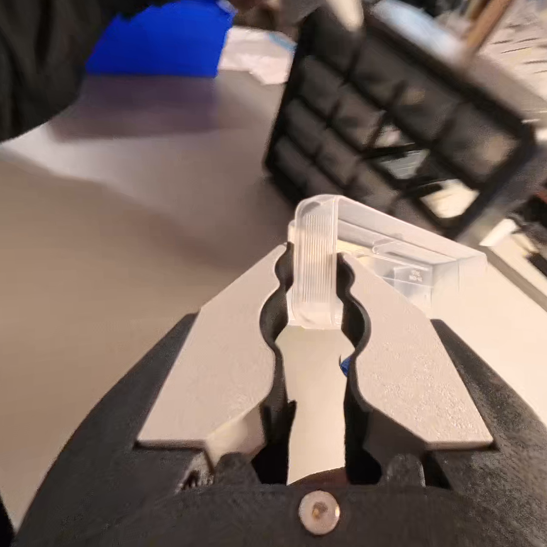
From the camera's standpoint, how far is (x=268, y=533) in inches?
1.87

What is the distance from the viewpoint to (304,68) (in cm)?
36.6

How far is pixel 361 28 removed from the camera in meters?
0.291

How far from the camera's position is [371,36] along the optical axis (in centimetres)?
28.6

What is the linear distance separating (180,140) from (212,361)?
44.4 centimetres

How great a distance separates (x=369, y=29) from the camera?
0.285 meters

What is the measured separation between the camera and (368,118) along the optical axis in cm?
32.1

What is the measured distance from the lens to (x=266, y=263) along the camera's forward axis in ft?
0.399

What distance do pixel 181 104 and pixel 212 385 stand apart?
543 mm

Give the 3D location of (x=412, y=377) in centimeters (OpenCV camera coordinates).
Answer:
(3.3, 2.4, 7.3)

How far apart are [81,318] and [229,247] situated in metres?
0.146

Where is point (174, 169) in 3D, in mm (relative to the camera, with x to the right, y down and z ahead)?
(-113, -124, 426)

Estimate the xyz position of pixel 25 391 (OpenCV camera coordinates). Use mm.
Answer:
(-155, 76, 237)

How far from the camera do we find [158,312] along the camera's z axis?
295mm

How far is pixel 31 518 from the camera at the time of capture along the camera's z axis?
2.25 inches
